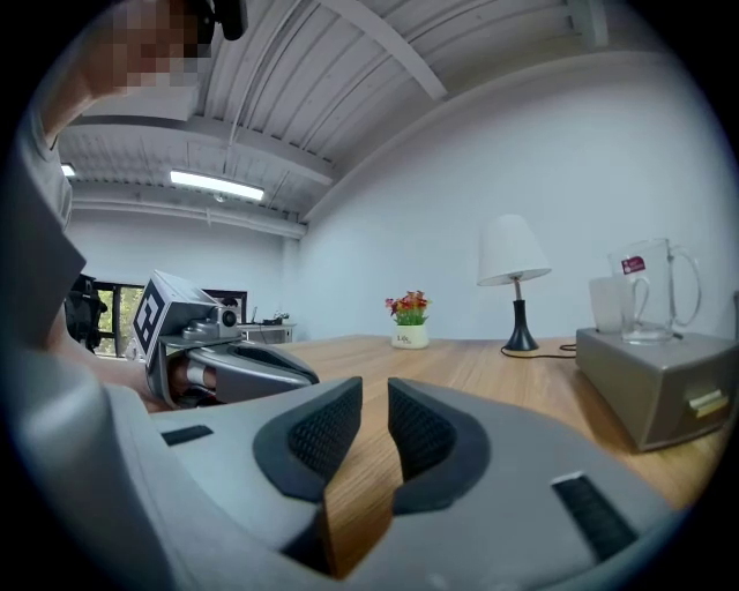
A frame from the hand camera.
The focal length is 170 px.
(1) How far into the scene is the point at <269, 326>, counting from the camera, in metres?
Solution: 2.024
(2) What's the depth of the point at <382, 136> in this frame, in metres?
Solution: 1.467
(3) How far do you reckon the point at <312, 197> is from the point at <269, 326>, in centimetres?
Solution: 210.1
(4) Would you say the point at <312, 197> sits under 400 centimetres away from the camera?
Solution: yes
